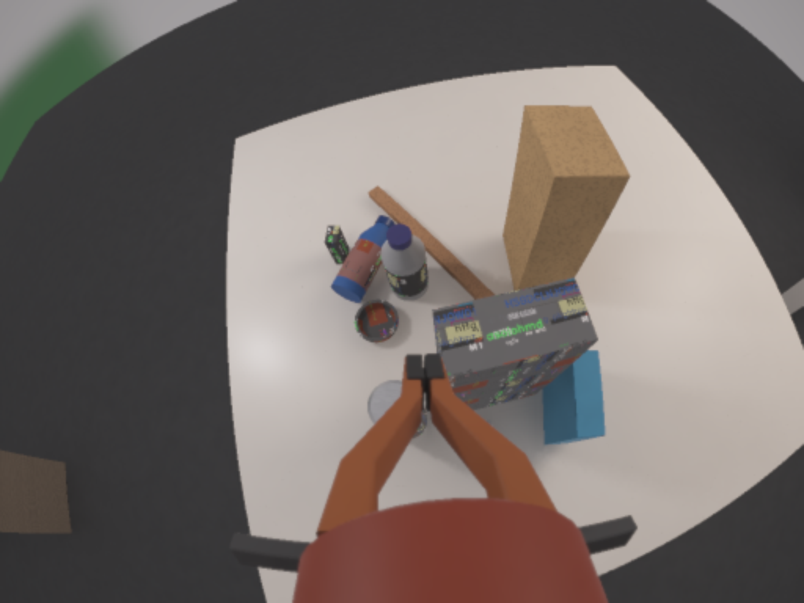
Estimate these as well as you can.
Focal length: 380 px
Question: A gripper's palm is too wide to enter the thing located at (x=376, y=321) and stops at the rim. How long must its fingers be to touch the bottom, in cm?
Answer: 1.4 centimetres

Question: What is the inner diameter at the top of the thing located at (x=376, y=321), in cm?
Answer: 5.3 centimetres

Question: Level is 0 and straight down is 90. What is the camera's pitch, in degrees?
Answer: 65 deg

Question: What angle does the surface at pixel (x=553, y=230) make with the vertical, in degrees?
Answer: 0 deg

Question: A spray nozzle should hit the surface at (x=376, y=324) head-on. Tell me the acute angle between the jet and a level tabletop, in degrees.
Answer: 90 deg

